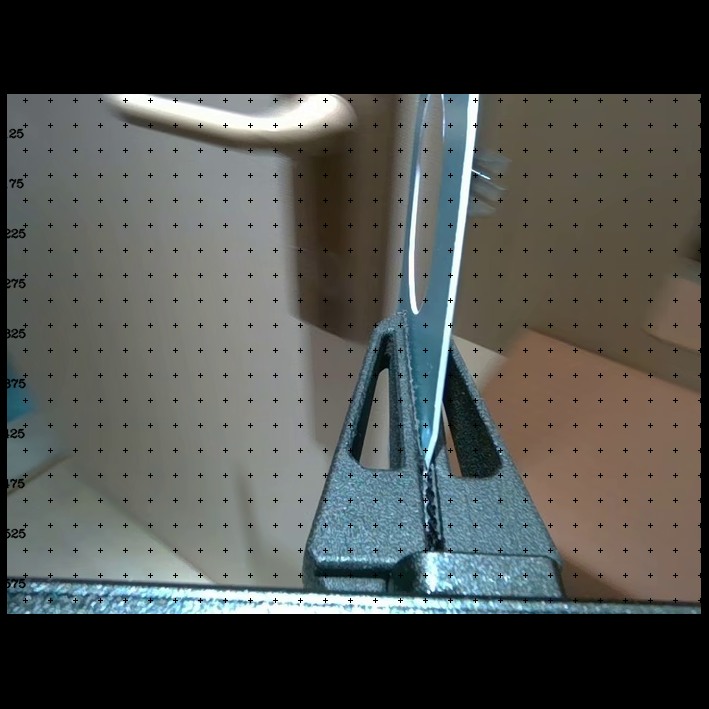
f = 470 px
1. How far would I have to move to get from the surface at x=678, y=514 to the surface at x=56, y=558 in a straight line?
124.5 cm
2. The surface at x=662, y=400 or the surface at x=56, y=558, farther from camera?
the surface at x=56, y=558
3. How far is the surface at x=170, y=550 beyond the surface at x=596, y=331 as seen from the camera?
23.8 cm
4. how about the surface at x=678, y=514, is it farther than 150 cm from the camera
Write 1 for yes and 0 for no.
0
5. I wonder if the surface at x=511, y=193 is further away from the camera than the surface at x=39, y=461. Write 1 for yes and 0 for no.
0
